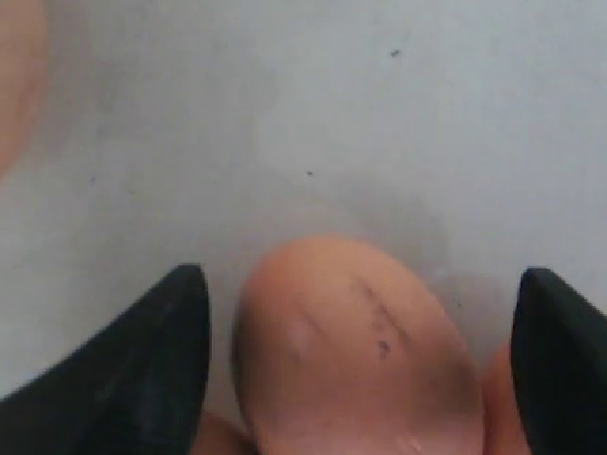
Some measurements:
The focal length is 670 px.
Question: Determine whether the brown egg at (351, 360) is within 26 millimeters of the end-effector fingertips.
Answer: yes

